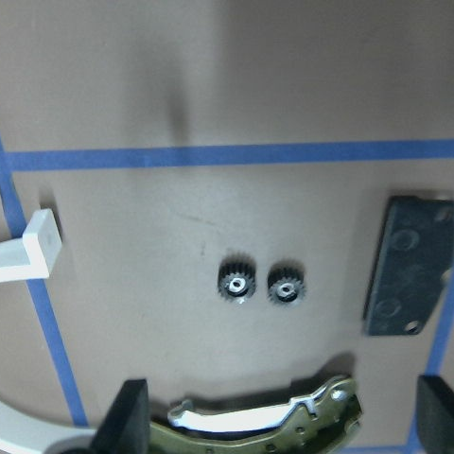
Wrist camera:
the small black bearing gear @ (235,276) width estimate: 2.1cm.
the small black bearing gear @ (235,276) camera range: 24.0cm.
